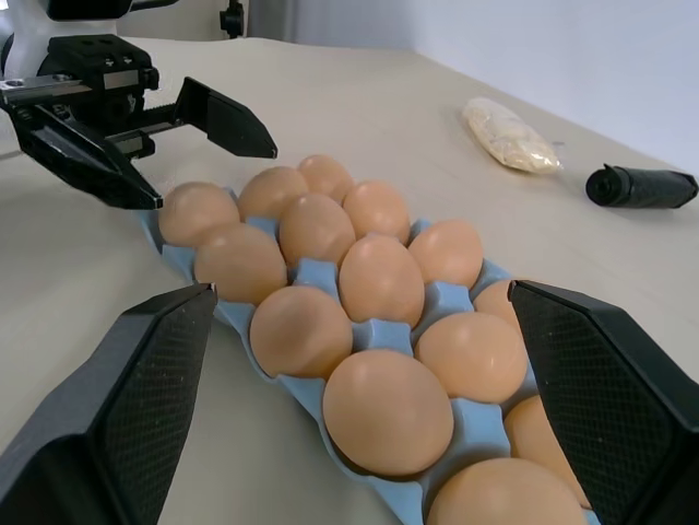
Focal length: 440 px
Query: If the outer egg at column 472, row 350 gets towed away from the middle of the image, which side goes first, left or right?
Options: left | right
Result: right
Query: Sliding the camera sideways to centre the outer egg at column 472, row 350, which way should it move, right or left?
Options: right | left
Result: right
